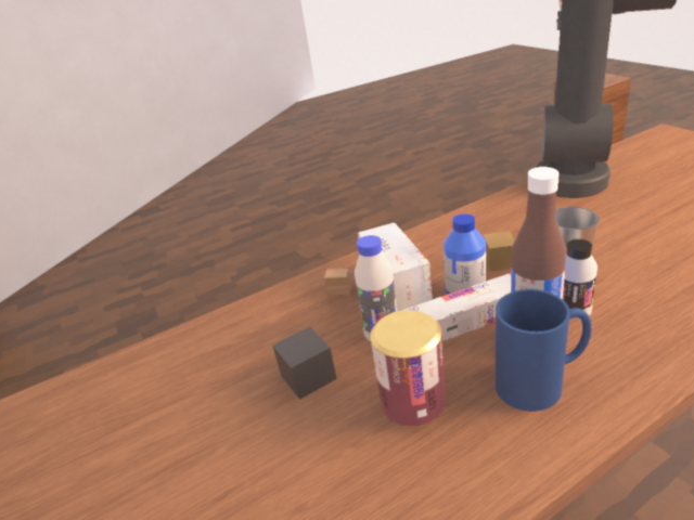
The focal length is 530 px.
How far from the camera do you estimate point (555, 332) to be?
1.690 feet

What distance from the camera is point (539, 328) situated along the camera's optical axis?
595mm

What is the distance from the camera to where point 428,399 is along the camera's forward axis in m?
0.559

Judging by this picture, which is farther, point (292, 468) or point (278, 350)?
point (278, 350)

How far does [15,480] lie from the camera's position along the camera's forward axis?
60.8cm

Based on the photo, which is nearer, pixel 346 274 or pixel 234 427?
pixel 234 427

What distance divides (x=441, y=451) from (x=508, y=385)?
3.98 inches

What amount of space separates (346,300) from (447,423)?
0.891 feet

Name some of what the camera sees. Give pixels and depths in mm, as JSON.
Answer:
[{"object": "bottle", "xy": [579, 275], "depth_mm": 648}, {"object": "cube", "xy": [499, 250], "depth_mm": 786}, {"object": "block", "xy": [305, 362], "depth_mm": 623}]

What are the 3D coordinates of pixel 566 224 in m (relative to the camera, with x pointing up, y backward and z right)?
(0.050, -0.738, 0.312)

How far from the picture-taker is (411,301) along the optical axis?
73.5cm

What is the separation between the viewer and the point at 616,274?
753mm

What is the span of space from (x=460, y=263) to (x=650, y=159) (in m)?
0.619

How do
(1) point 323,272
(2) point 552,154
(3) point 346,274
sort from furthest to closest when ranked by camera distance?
1. (2) point 552,154
2. (1) point 323,272
3. (3) point 346,274

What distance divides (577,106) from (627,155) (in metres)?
0.272

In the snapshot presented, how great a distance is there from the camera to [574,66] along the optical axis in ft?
2.849

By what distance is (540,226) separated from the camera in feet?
1.833

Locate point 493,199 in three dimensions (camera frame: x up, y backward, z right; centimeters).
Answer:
(11.4, -100.0, 28.0)
